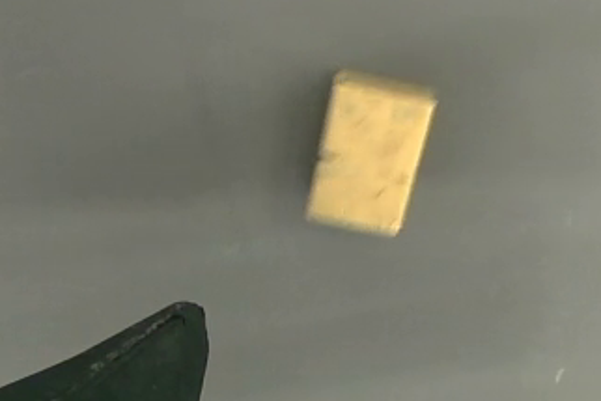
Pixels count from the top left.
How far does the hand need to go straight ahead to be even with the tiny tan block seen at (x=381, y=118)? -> 38 mm.
